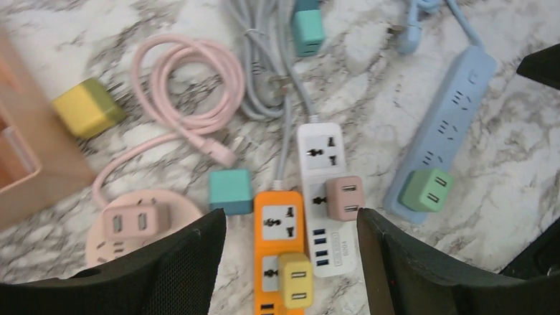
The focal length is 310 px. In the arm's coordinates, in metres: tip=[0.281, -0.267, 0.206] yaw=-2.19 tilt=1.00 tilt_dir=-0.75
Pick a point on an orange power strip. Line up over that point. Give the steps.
Orange power strip: pixel (280, 229)
Where the gripper would land: (264, 213)
Error right in the picture ≈ 0.015 m
Error up in the picture ≈ -0.016 m
Picture right, in the arm's axes = (cos(yaw), sin(yaw)) = (cos(-2.19), sin(-2.19)) = (-0.580, -0.814)
Picture up, in the arm's axes = (-sin(yaw), cos(yaw)) = (0.814, -0.580)
Move = error right × picture right + error up × picture up = 0.015 × (-0.580, -0.814) + (-0.016) × (0.814, -0.580) = (-0.022, -0.003) m
Target = tip + move = (0.281, -0.267) + (-0.022, -0.003) = (0.259, -0.270) m
Distance to move = √((-0.022)² + (-0.003)²) = 0.022 m
Already lined up (within 0.02 m)? 0.022 ≥ 0.02, so no
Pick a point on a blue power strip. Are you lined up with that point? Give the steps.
Blue power strip: pixel (442, 132)
Where the gripper would land: (264, 213)
Error right in the picture ≈ 0.201 m
Error up in the picture ≈ 0.092 m
Picture right, in the arm's axes = (cos(yaw), sin(yaw)) = (cos(-2.19), sin(-2.19)) = (-0.580, -0.814)
Picture up, in the arm's axes = (-sin(yaw), cos(yaw)) = (0.814, -0.580)
Move = error right × picture right + error up × picture up = 0.201 × (-0.580, -0.814) + 0.092 × (0.814, -0.580) = (-0.042, -0.217) m
Target = tip + move = (0.281, -0.267) + (-0.042, -0.217) = (0.239, -0.484) m
Distance to move = √((-0.042)² + (-0.217)²) = 0.221 m
Lined up (within 0.02 m)? 0.221 ≥ 0.02, so no
